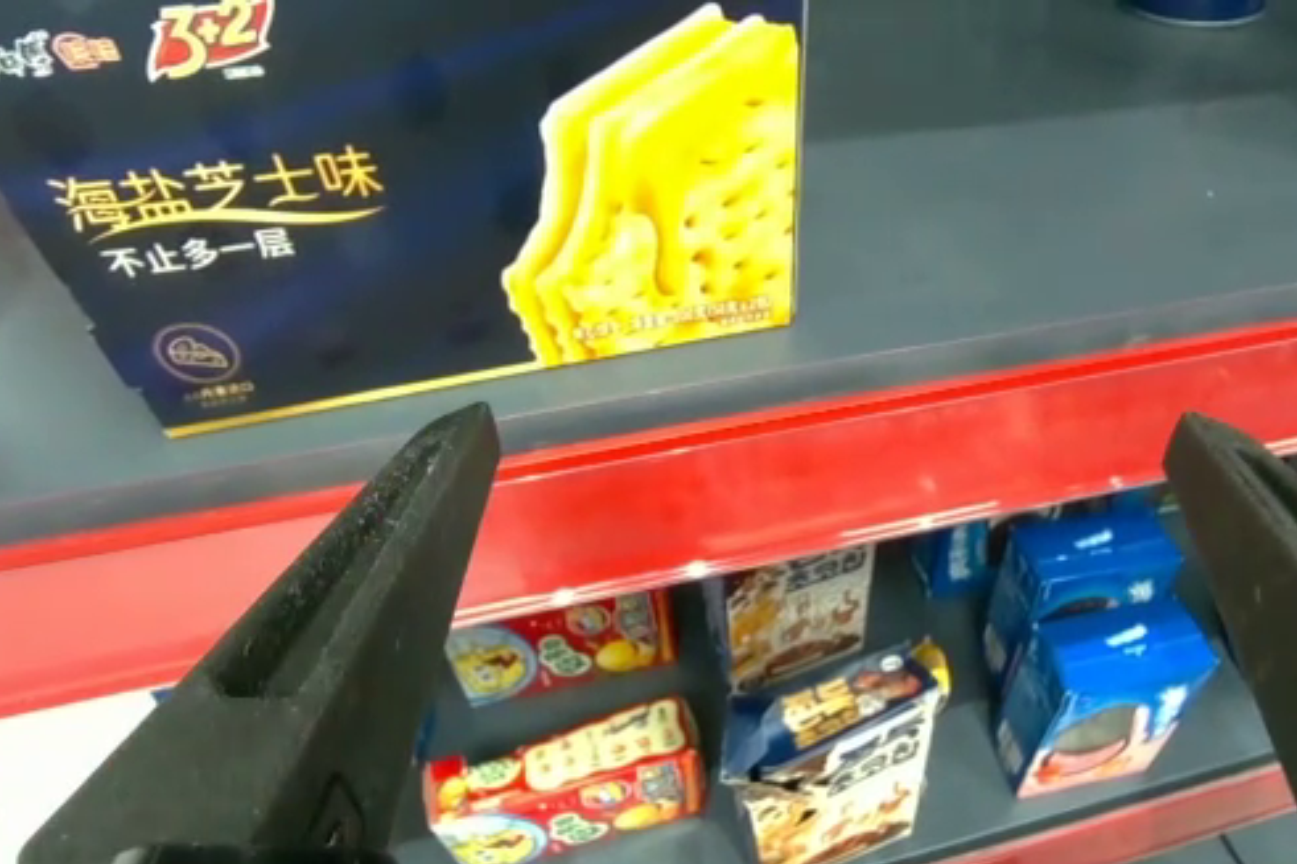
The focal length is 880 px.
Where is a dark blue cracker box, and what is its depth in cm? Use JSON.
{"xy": [394, 183], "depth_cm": 17.6}
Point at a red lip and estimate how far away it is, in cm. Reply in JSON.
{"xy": [978, 421], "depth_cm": 22.1}
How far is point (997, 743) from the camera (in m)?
0.581
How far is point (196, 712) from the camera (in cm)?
7.7
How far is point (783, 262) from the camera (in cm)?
21.7
